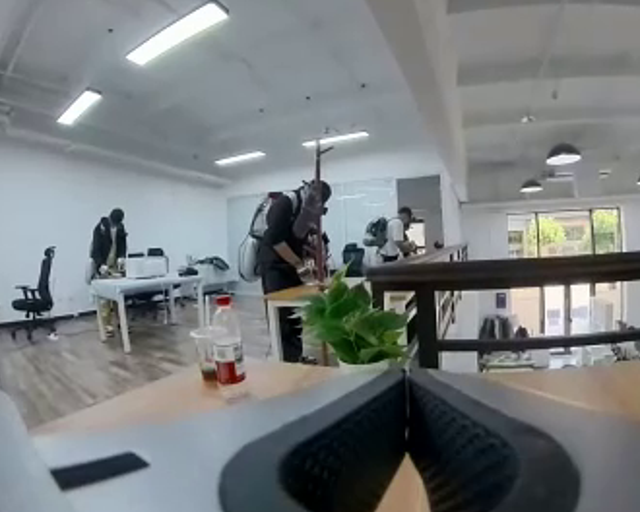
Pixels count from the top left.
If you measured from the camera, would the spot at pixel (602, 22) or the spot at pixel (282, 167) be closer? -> The spot at pixel (602, 22) is closer to the camera.
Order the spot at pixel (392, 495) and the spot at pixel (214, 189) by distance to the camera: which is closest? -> It's the spot at pixel (392, 495).
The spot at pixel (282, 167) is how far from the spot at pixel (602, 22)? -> I get 20.2 feet.
